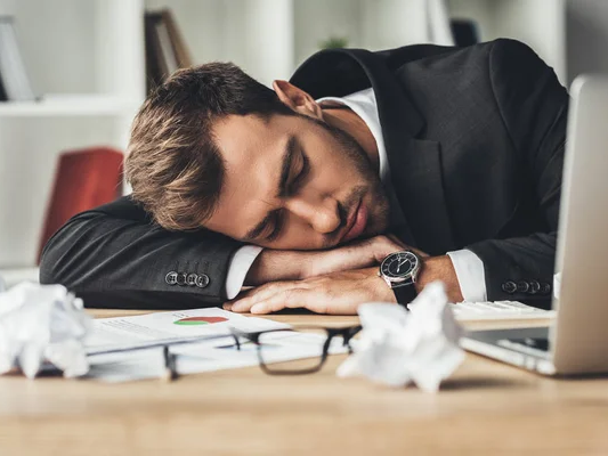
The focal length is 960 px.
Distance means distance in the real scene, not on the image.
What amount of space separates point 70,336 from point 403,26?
277 cm

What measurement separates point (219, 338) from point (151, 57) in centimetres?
227

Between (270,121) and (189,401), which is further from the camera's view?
(270,121)

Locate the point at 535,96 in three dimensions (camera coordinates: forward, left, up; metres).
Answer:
(1.91, -0.46, 0.26)

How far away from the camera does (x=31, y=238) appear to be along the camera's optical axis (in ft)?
10.6

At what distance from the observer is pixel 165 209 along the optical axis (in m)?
1.67

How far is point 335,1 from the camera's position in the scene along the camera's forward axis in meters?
3.60

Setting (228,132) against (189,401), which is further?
(228,132)

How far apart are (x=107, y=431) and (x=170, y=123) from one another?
3.68 ft

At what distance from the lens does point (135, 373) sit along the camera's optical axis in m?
0.81

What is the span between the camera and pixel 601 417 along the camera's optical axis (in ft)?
2.03

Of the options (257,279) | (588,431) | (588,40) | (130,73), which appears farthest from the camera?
(588,40)

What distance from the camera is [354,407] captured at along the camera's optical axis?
659mm

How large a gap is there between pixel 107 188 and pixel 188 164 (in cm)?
149

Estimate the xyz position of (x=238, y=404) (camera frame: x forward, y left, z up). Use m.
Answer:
(0.67, 0.05, -0.12)

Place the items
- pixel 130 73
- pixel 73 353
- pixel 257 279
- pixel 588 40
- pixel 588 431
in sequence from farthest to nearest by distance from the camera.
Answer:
pixel 588 40, pixel 130 73, pixel 257 279, pixel 73 353, pixel 588 431

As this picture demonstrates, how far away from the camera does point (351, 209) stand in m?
1.72

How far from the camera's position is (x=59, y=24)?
10.6ft

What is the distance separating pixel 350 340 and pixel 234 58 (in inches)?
103

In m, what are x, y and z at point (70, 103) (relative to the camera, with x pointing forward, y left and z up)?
(2.96, 0.72, 0.38)

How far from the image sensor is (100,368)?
0.84m

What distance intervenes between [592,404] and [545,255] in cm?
92
